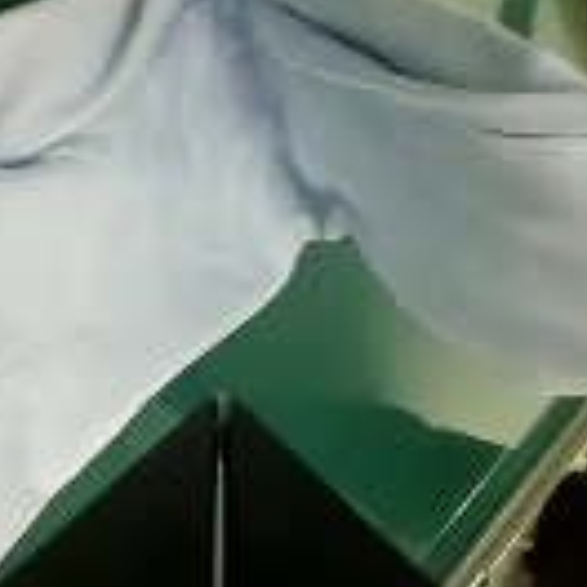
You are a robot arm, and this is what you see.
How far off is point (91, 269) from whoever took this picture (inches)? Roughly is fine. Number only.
16
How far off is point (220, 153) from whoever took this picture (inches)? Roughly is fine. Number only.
16
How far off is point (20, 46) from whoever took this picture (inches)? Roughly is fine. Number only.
14
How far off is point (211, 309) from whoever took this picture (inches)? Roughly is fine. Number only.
17
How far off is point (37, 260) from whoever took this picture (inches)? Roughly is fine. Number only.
15
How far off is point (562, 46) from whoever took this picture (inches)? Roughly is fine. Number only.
26
